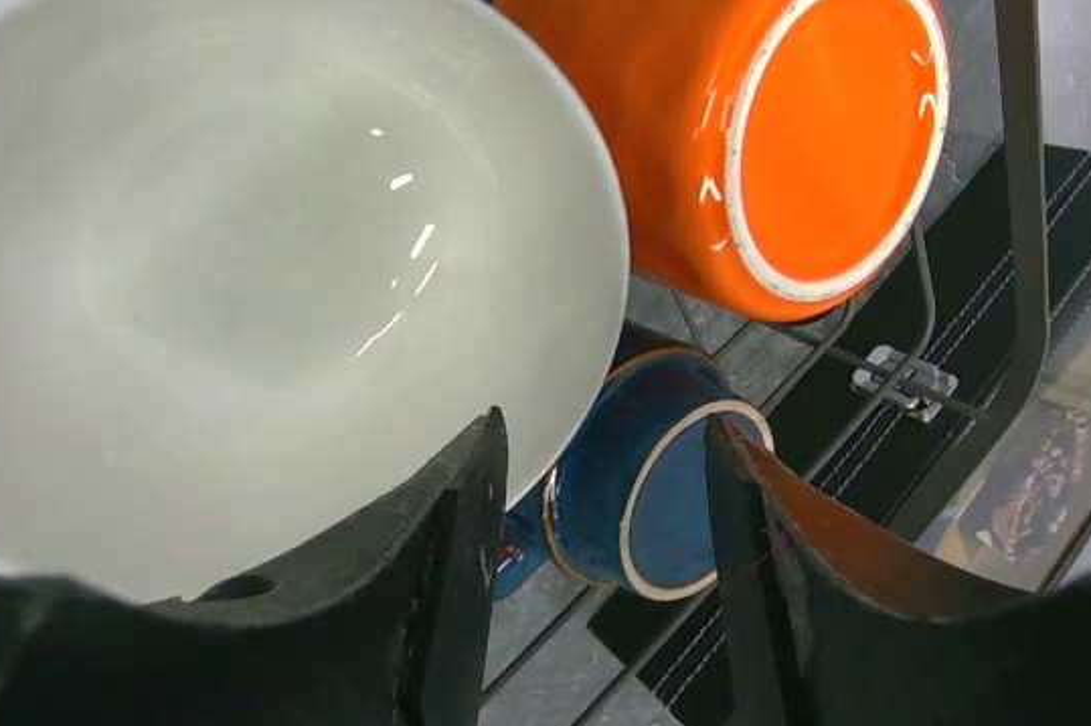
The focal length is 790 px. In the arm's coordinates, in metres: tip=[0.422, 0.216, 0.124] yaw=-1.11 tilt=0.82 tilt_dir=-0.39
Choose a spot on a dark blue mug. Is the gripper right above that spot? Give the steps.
Dark blue mug: at (626, 498)
Spot straight below the gripper: (509, 376)
Gap right in the image: about 0.012 m
Gap up in the image: about -0.023 m
Image right, in the arm's axes = (cos(yaw), sin(yaw)) = (cos(-1.11), sin(-1.11)) = (0.445, -0.896)
Image up, in the arm's axes = (-sin(yaw), cos(yaw)) = (0.896, 0.445)
Move = gap right * image right + gap up * image up = 0.012 * (0.445, -0.896) + (-0.023) * (0.896, 0.445) = (-0.015, -0.021) m
New position = tip + move = (0.422, 0.216) + (-0.015, -0.021) = (0.407, 0.195) m
Length of the move = sqrt((-0.015)^2 + (-0.021)^2) = 0.026 m
Lined up (within 0.02 m)? 0.026 >= 0.02, so no
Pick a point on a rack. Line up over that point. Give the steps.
Rack: at (1017, 23)
Spot straight below the gripper: (509, 376)
Gap right in the image: about 0.120 m
Gap up in the image: about 0.073 m
Image right, in the arm's axes = (cos(yaw), sin(yaw)) = (cos(-1.11), sin(-1.11)) = (0.445, -0.896)
Image up, in the arm's axes = (-sin(yaw), cos(yaw)) = (0.896, 0.445)
Move = gap right * image right + gap up * image up = 0.120 * (0.445, -0.896) + 0.073 * (0.896, 0.445) = (0.119, -0.075) m
New position = tip + move = (0.422, 0.216) + (0.119, -0.075) = (0.541, 0.141) m
Length of the move = sqrt(0.119^2 + (-0.075)^2) = 0.141 m
Already lined up (within 0.02 m)? 0.141 >= 0.02, so no
